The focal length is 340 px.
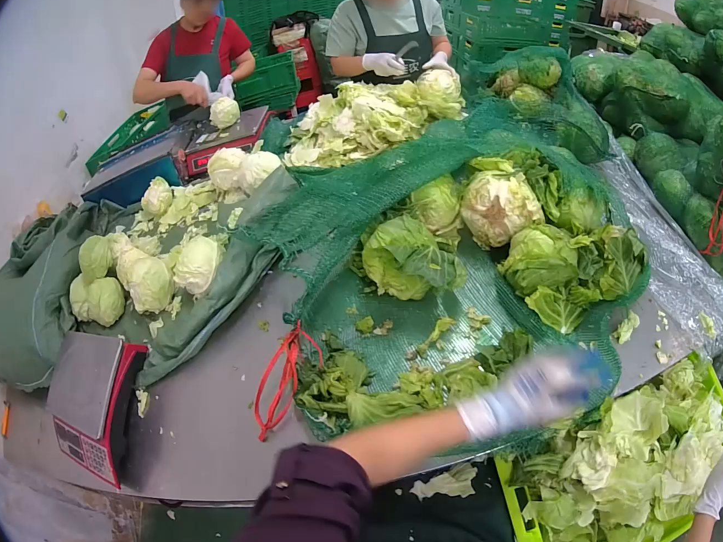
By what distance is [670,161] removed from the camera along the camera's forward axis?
63.7cm

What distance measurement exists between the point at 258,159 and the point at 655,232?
1.098 m

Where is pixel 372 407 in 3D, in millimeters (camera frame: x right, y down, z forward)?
(8, 208, 491)

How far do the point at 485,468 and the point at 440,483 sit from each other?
8.5 cm

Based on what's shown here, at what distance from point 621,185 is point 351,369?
0.936 m

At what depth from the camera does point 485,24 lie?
1.910 meters

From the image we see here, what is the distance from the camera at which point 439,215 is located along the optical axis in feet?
2.245

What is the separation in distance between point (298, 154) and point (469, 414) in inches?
35.25

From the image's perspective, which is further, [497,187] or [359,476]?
[497,187]

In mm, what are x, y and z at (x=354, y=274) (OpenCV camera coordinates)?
(-16, 7, 716)

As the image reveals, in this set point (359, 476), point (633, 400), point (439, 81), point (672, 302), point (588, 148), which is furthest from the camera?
point (439, 81)

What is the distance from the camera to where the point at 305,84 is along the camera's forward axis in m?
2.757

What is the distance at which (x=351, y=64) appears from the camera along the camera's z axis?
108.4cm

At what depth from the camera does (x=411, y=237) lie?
575 mm

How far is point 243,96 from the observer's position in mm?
1942

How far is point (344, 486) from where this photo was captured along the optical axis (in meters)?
0.288

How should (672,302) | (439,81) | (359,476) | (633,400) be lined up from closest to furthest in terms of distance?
(359,476) → (633,400) → (672,302) → (439,81)

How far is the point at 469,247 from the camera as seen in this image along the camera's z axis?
0.706m

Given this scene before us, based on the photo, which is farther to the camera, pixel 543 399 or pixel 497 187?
pixel 497 187

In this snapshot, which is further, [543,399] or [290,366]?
[290,366]

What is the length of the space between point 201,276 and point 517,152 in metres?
0.753

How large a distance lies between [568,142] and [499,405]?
860 mm

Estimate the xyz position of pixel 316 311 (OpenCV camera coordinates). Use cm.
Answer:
(-9.2, 8.0, 67.9)
